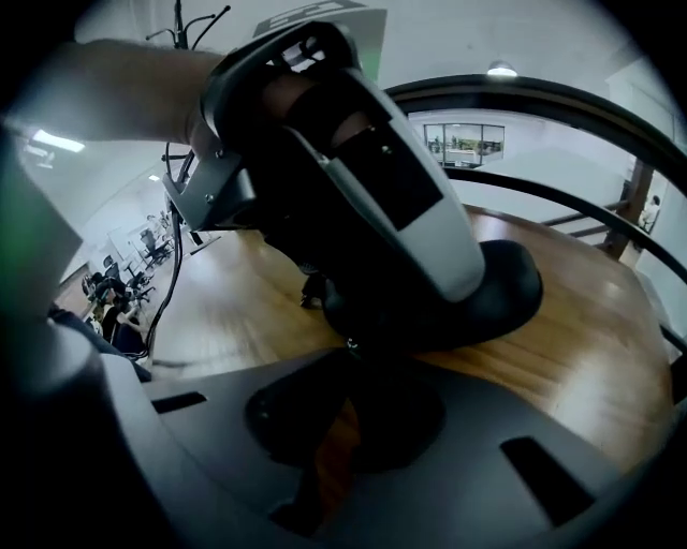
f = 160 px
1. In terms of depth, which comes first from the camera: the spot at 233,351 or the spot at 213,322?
spot at 233,351
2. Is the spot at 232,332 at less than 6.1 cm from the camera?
no
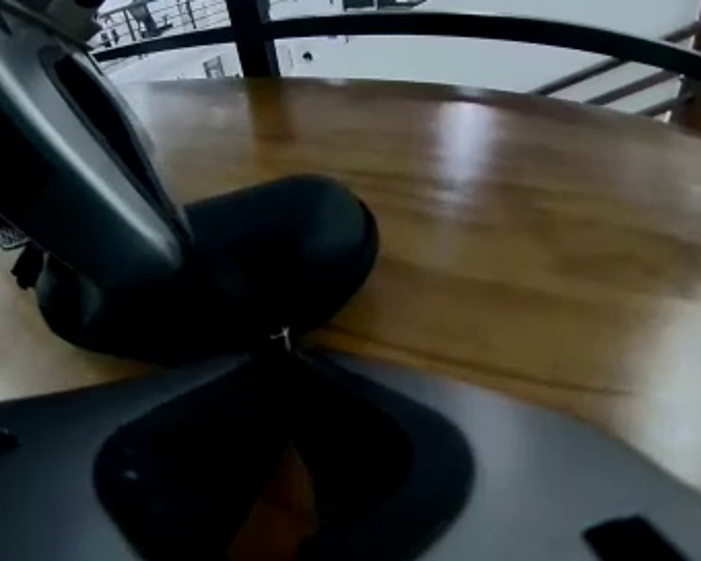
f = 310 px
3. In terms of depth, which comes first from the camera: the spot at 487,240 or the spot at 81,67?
spot at 81,67
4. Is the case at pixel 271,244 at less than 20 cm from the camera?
yes
